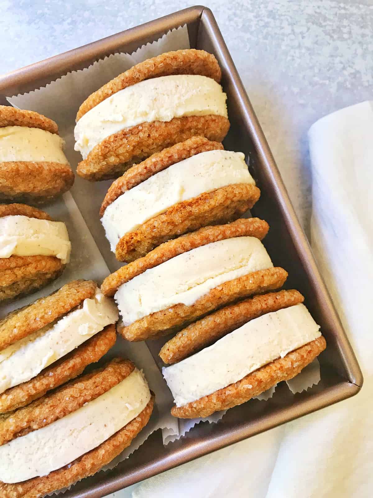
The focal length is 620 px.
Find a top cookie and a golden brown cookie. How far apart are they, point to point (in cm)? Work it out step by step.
Top cookie: pixel (156, 71), depth ~ 27.8 cm
Golden brown cookie: pixel (203, 304), depth ~ 26.2 cm
Difference across the image ~ 10.4 cm
Depth difference = 27.8 - 26.2 = 1.6 cm
Distance = sqrt(difference across the image**2 + depth difference**2) = sqrt(10.4**2 + 1.6**2) = 10.5 cm
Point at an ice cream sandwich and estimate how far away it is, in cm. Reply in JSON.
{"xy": [192, 278], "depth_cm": 26.3}
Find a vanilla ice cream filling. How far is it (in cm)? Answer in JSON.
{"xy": [240, 353], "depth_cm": 26.3}
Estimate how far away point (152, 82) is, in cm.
27.8
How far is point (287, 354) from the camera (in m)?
0.27
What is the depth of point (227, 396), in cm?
26.1
